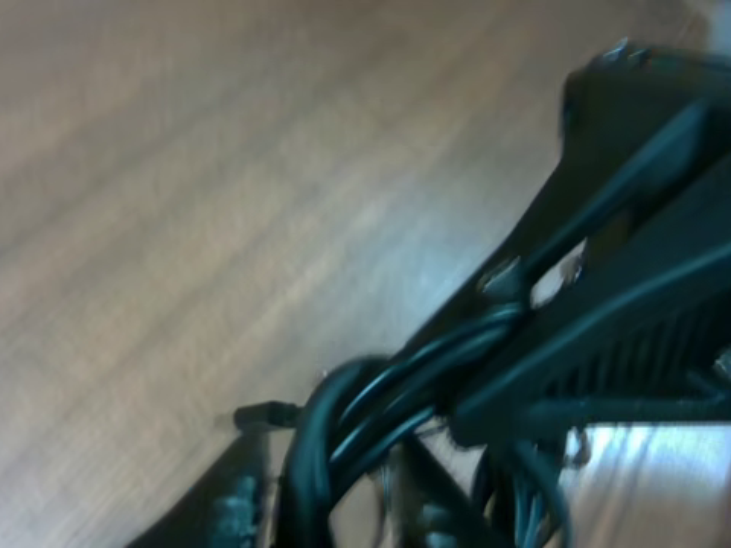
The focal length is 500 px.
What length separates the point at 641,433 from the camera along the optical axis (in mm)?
377

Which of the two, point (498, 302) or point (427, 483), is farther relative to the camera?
point (498, 302)

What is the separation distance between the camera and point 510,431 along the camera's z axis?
4.02 inches

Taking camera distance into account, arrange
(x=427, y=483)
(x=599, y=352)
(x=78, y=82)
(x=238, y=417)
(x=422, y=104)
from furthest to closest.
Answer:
1. (x=422, y=104)
2. (x=78, y=82)
3. (x=238, y=417)
4. (x=599, y=352)
5. (x=427, y=483)

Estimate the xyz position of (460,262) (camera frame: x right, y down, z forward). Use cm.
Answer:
(7.3, -0.9, 38.9)

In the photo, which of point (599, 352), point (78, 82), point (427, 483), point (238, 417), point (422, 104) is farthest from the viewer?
point (422, 104)

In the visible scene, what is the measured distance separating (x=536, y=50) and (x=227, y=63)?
0.323 metres

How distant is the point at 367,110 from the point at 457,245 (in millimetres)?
140

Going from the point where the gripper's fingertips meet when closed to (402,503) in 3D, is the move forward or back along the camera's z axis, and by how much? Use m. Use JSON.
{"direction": "back", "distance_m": 0.020}

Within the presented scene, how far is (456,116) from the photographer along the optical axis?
1.481 feet

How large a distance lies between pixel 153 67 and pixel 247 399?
0.268 m

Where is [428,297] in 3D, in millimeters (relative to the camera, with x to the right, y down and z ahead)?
(46, 17, 368)

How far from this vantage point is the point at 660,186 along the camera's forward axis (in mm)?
113

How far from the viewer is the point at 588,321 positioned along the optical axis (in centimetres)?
9.0

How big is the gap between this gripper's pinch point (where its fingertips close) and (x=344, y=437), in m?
0.005

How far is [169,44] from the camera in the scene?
39.0 centimetres

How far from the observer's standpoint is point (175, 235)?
328mm

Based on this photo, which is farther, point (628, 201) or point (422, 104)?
point (422, 104)

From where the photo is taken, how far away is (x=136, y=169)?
0.339m

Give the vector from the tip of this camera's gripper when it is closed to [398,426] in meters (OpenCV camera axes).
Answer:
(0.013, -0.003, 0.004)

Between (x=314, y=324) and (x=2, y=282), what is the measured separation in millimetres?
194

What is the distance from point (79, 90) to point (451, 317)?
36.5cm

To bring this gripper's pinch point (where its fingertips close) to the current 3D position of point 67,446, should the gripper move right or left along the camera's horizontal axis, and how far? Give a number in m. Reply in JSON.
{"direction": "left", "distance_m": 0.158}

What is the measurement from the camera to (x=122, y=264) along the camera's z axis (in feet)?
1.017

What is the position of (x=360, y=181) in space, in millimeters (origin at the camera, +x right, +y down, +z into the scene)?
(-5, -72, 391)

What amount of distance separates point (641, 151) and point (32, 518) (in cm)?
31.0

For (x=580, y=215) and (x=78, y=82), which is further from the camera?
(x=78, y=82)
